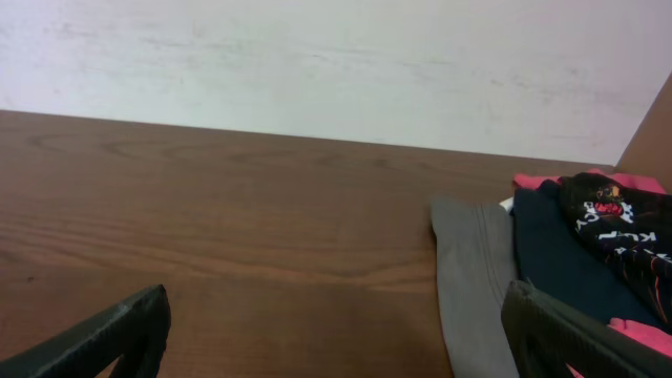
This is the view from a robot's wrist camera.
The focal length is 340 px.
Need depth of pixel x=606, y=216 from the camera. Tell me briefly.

The image puts pixel x=606, y=216 at a depth of 34.1 cm.

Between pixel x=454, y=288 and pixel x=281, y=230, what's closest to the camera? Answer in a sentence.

Measured from the camera, the closer of pixel x=454, y=288 and pixel x=281, y=230 is pixel x=454, y=288.

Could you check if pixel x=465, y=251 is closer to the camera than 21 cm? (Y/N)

N

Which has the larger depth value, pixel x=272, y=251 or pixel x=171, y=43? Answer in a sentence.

Measured from the camera, the farther of pixel x=272, y=251 and pixel x=171, y=43 is pixel x=171, y=43.

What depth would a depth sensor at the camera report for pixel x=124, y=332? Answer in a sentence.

From the viewpoint of this photo, pixel x=124, y=332 is 7.8 cm away.

